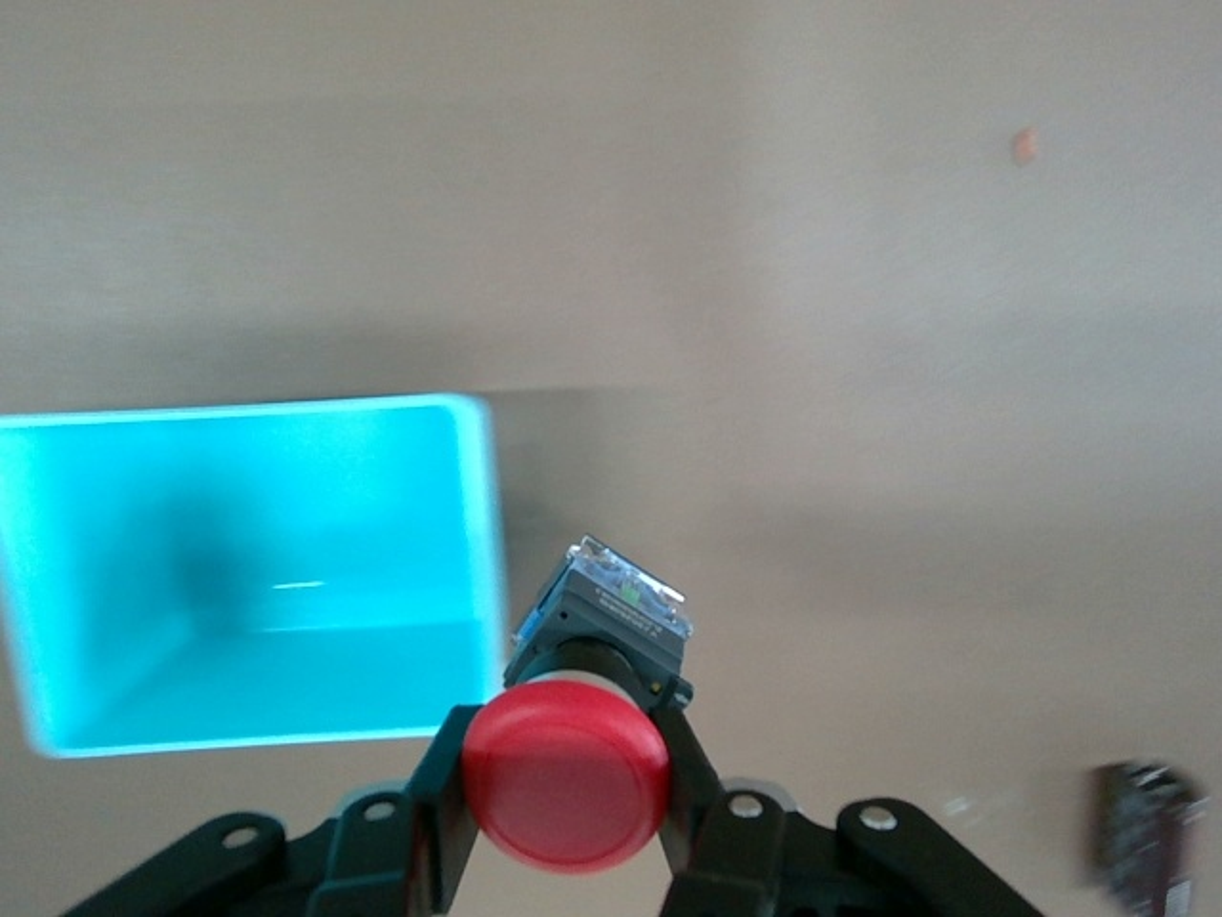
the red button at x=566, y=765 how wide 37 millimetres
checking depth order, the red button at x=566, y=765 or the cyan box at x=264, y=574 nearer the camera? The red button
